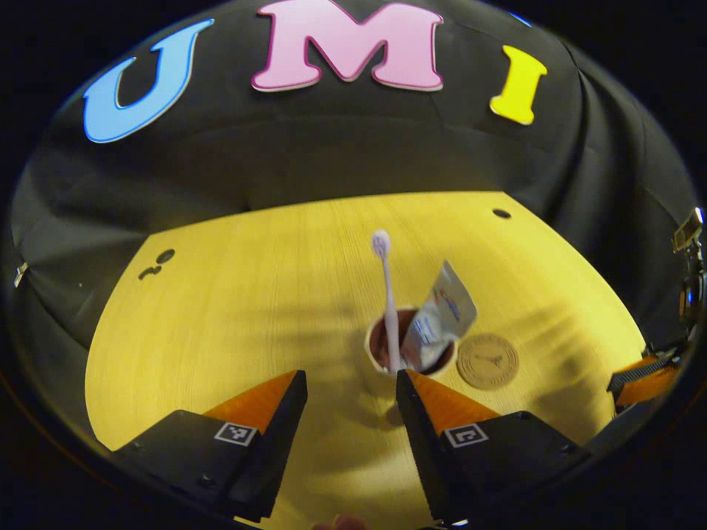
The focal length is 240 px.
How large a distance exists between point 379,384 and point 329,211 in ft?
1.39

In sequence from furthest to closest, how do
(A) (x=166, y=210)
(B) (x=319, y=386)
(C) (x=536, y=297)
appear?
(A) (x=166, y=210) > (C) (x=536, y=297) > (B) (x=319, y=386)

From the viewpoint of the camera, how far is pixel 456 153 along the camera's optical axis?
1.535 ft

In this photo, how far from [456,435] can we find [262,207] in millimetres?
579

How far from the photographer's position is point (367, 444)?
18.0cm

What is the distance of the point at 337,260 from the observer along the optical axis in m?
0.40

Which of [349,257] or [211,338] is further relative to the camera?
[349,257]

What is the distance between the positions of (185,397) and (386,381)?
0.881ft

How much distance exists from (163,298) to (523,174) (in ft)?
3.18

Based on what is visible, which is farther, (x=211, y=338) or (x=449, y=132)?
(x=449, y=132)

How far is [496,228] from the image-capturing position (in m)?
0.48

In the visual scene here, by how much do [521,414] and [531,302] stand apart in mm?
340

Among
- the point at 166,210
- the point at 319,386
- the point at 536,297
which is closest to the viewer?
the point at 319,386

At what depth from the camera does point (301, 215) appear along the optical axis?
20.55 inches

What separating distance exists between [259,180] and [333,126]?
0.20 meters

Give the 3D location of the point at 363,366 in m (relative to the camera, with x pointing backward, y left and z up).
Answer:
(-0.257, -0.012, -0.138)

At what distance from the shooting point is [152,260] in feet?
1.37

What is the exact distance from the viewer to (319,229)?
47.6 centimetres

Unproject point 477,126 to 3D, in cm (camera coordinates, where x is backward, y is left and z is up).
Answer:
(-40.4, -28.7, 36.9)

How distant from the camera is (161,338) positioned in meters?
0.27

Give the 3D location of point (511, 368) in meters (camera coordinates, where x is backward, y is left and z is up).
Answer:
(-0.234, -0.211, -0.154)

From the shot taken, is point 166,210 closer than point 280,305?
No

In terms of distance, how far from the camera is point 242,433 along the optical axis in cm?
6.2
